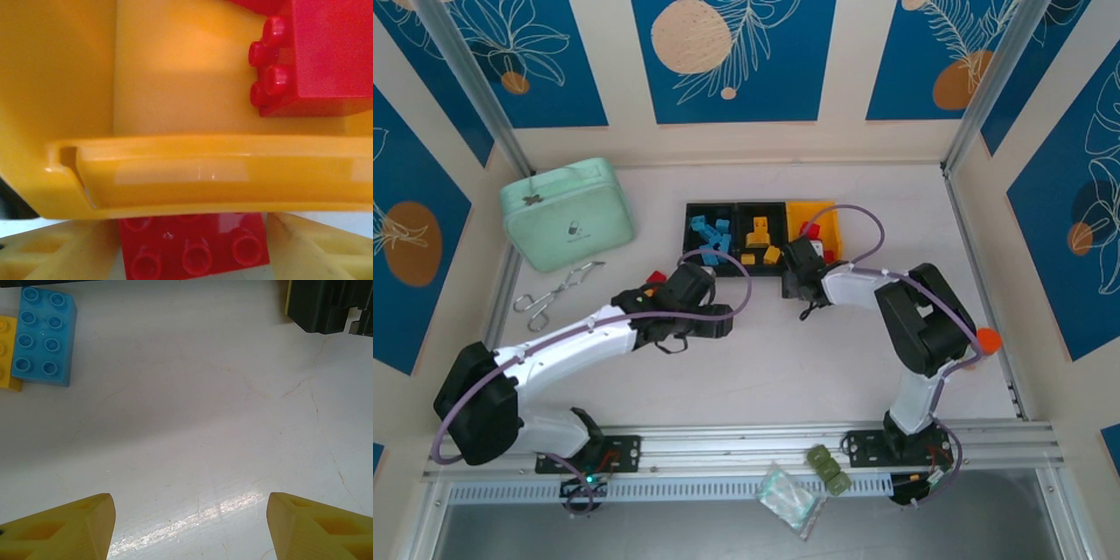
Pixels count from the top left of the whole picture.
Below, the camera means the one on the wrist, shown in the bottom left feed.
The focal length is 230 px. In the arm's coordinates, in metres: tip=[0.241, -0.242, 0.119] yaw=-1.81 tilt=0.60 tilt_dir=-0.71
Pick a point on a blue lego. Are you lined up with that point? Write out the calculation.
Blue lego: at (45, 337)
Where the gripper would land if lowered vertically: (153, 471)
Error right in the image ≈ -0.077 m
Error up in the image ≈ 0.097 m
Image right, in the arm's axes = (cos(yaw), sin(yaw)) = (cos(-1.81), sin(-1.81)) = (-0.237, -0.972)
Image up, in the arm's axes = (-sin(yaw), cos(yaw)) = (0.972, -0.237)
Move = error right * image right + error up * image up = -0.077 * (-0.237, -0.972) + 0.097 * (0.972, -0.237) = (0.113, 0.052) m
New position = tip + move = (0.241, -0.242) + (0.113, 0.052) = (0.354, -0.190) m
Distance to move = sqrt(0.113^2 + 0.052^2) = 0.124 m
Lined up (within 0.02 m)? 0.124 >= 0.02, so no
